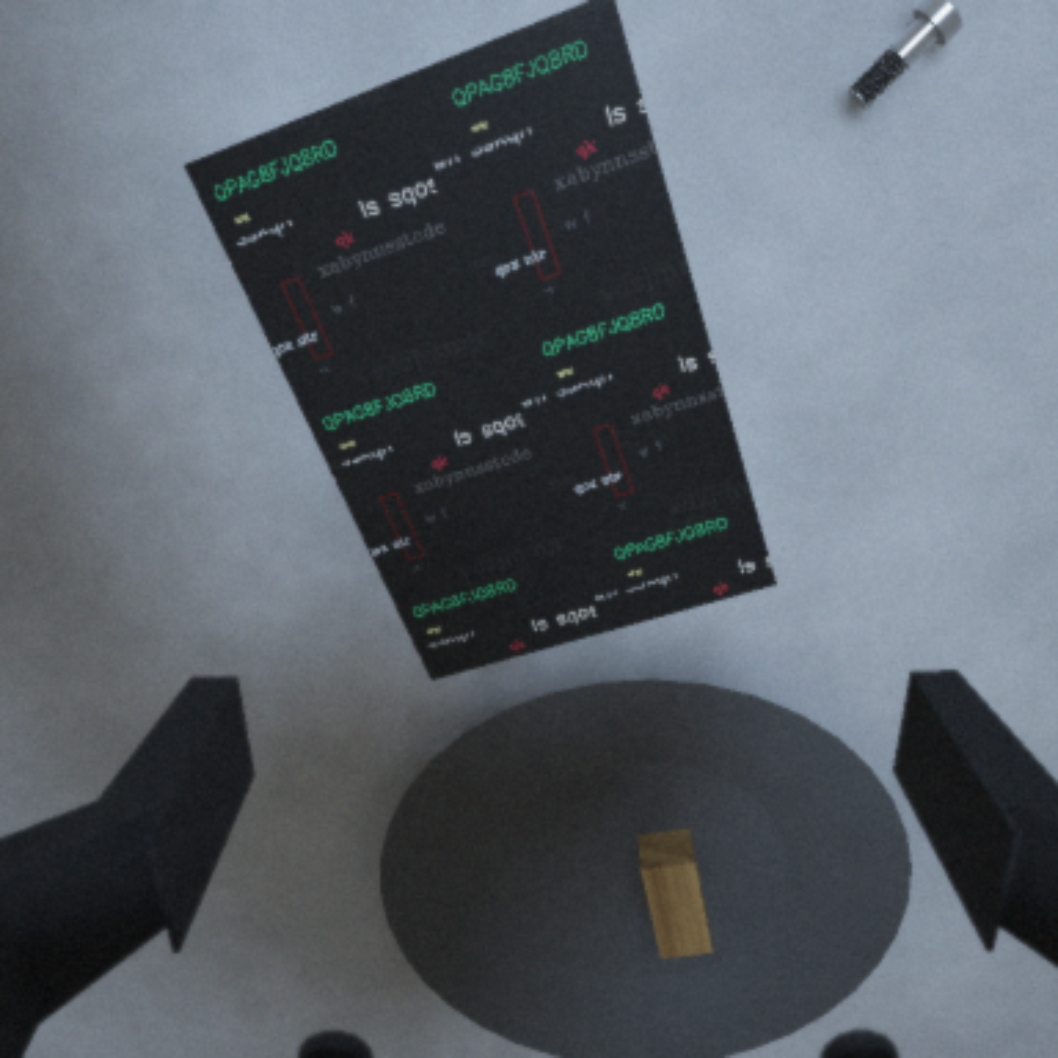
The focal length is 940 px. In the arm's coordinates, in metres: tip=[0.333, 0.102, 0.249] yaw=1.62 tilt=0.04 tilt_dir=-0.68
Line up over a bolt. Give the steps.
Bolt: pixel (907, 48)
Going straight down, the gripper lands at: (570, 356)
Gap right in the image ≈ 0.088 m
Gap up in the image ≈ 0.076 m
Image right, in the arm's axes = (cos(yaw), sin(yaw)) = (cos(1.62), sin(1.62)) = (-0.049, 0.999)
Image up, in the arm's axes = (-sin(yaw), cos(yaw)) = (-0.999, -0.049)
Move = gap right × image right + gap up × image up = 0.088 × (-0.049, 0.999) + 0.076 × (-0.999, -0.049) = (-0.080, 0.084) m
Target = tip + move = (0.333, 0.102) + (-0.080, 0.084) = (0.253, 0.186) m
Distance to move = √((-0.080)² + 0.084²) = 0.116 m
Lined up to begin with (within 0.02 m)? 0.116 ≥ 0.02, so no
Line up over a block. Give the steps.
Block: pixel (673, 894)
Going straight down, the gripper lands at: (570, 356)
Gap right in the image ≈ 0.040 m
Gap up in the image ≈ -0.217 m
Image right, in the arm's axes = (cos(yaw), sin(yaw)) = (cos(1.62), sin(1.62)) = (-0.049, 0.999)
Image up, in the arm's axes = (-sin(yaw), cos(yaw)) = (-0.999, -0.049)
Move = gap right × image right + gap up × image up = 0.040 × (-0.049, 0.999) + (-0.217) × (-0.999, -0.049) = (0.215, 0.051) m
Target = tip + move = (0.333, 0.102) + (0.215, 0.051) = (0.548, 0.153) m
Distance to move = √(0.215² + 0.051²) = 0.221 m
Lined up to begin with (within 0.02 m)? 0.221 ≥ 0.02, so no
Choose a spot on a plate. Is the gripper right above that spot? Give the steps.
Plate: pixel (563, 885)
Going straight down, the gripper lands at: (570, 356)
Gap right in the image ≈ -0.003 m
Gap up in the image ≈ -0.233 m
Image right, in the arm's axes = (cos(yaw), sin(yaw)) = (cos(1.62), sin(1.62)) = (-0.049, 0.999)
Image up, in the arm's axes = (-sin(yaw), cos(yaw)) = (-0.999, -0.049)
Move = gap right × image right + gap up × image up = -0.003 × (-0.049, 0.999) + (-0.233) × (-0.999, -0.049) = (0.233, 0.008) m
Target = tip + move = (0.333, 0.102) + (0.233, 0.008) = (0.566, 0.110) m
Distance to move = √(0.233² + 0.008²) = 0.233 m
Lined up (within 0.02 m)? 0.233 ≥ 0.02, so no
